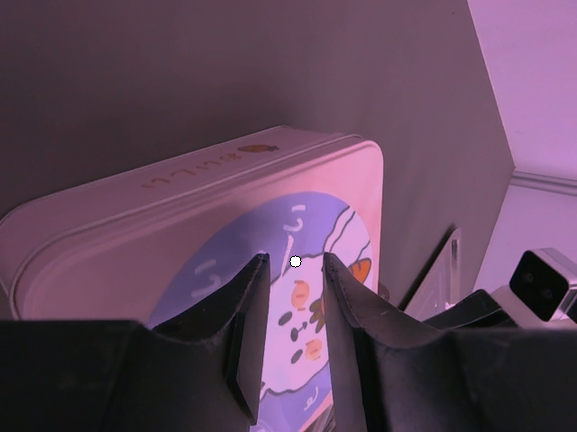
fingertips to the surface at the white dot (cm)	3
